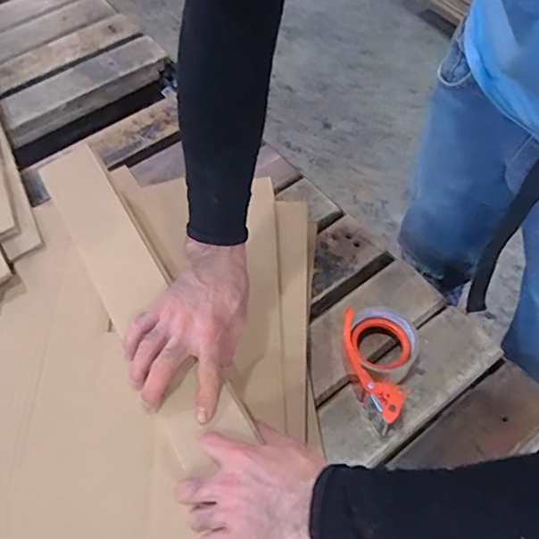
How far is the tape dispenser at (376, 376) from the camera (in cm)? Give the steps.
Edges: (380, 308), (380, 435)
True size ≈ 15.0 cm
Size in pixels = 435 - 308 = 127 px
Focal length ≈ 510 px
Distance = focal length * true size / size in pixels = 510 * 15.0 / 127 = 60.2 cm
